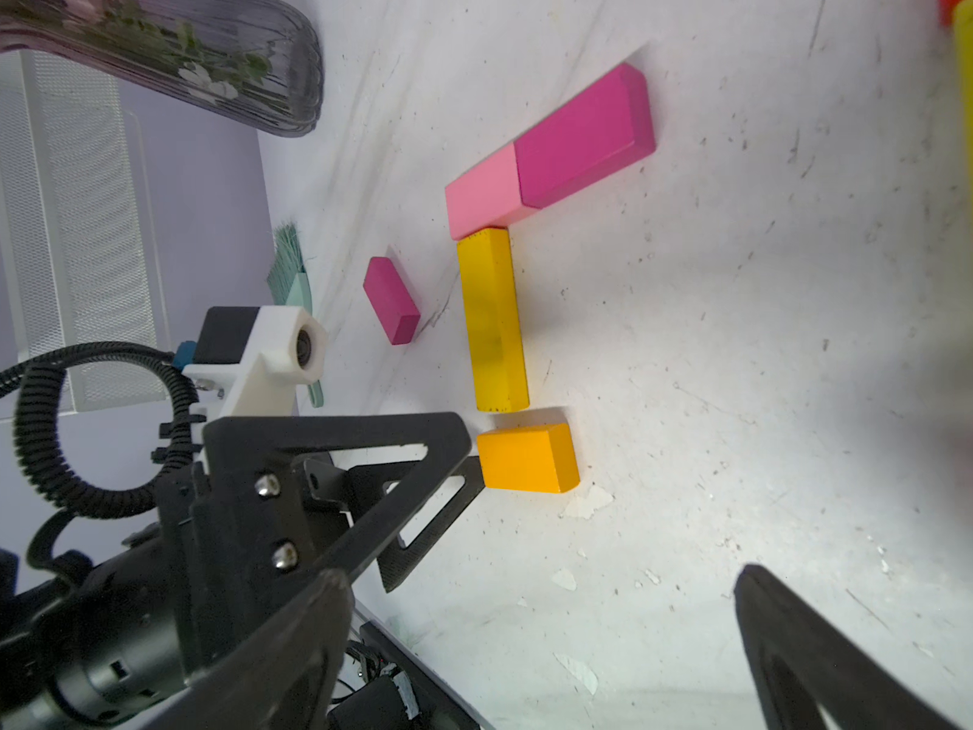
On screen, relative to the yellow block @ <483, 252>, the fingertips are lower.
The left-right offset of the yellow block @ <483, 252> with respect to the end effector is 0.03 m left.
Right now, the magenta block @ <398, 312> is 0.23 m from the gripper tips.
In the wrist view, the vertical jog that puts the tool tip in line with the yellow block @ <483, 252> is 0.04 m up.
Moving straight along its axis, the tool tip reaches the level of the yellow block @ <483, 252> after 0.15 m.
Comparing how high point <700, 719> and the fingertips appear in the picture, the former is lower.
